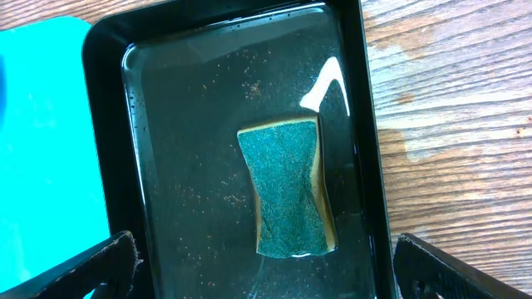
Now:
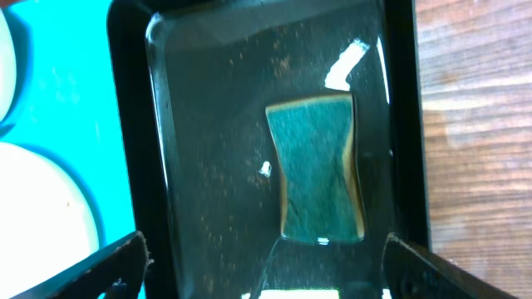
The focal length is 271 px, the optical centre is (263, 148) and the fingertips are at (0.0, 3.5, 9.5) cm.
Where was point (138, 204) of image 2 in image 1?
[115, 222]
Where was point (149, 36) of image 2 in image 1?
[125, 65]
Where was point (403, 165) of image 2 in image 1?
[366, 181]
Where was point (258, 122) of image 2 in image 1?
[232, 144]
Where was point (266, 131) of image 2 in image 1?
[239, 153]
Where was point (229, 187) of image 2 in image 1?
[206, 206]
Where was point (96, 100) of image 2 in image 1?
[74, 125]
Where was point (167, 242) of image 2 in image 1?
[146, 263]
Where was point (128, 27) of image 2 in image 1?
[104, 58]
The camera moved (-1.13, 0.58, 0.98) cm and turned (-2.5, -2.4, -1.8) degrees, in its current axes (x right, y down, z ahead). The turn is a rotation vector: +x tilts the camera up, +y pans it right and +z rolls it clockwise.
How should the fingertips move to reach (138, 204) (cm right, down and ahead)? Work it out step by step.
Match in image 1: (115, 222)
Lens distortion: small
Without the rotation = (115, 222) rotated by (2.5, 2.4, 1.8) degrees = (129, 204)
Parallax in x = 129 - 138 = -9 px, too small to triangulate
Depth by eye: about 19.1 cm
Right of the camera = (x - centre x) * depth / focal length = (138 - 263) * 19.1 / 271 = -8.8 cm
Down from the camera = (y - centre y) * depth / focal length = (204 - 148) * 19.1 / 271 = 3.9 cm
Offset = (right, down, depth) - fingertips = (-8.8, 3.9, 19.1) - (0.0, 3.5, 9.5) = (-8.8, 0.4, 9.6) cm
Between the fingers? no
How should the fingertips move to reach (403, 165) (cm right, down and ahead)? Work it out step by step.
Match in image 1: (366, 181)
Lens distortion: small
Without the rotation = (366, 181) rotated by (2.5, 2.4, 1.8) degrees = (378, 173)
Parallax in x = 378 - 403 = -25 px
Pixels from centre = 378 - 263 = 115 px
Depth = (focal length * move right - pixels from centre * move ahead) / parallax = (271 * (-1.13) - 115 * 0.98) / (-25) = (-306.23 - 112.7) / (-25) = -418.93 / (-25) = 16.8 cm
Right of the camera = (x - centre x) * depth / focal length = (403 - 263) * 16.8 / 271 = 8.7 cm
Down from the camera = (y - centre y) * depth / focal length = (165 - 148) * 16.8 / 271 = 1.1 cm
Offset = (right, down, depth) - fingertips = (8.7, 1.1, 16.8) - (0.0, 3.5, 9.5) = (8.7, -2.4, 7.3) cm
Between the fingers? no
